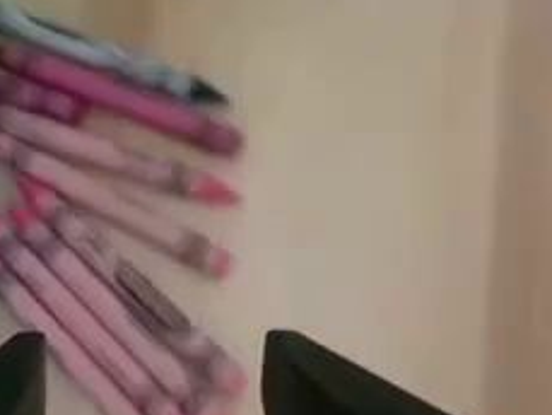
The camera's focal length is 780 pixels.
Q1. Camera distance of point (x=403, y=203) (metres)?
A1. The depth of point (x=403, y=203) is 0.245 meters.

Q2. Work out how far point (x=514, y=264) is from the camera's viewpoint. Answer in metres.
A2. In camera coordinates, point (x=514, y=264) has a depth of 0.243 meters.

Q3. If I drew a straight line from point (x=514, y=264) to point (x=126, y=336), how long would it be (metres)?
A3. The direct distance between point (x=514, y=264) and point (x=126, y=336) works out to 0.112 meters.

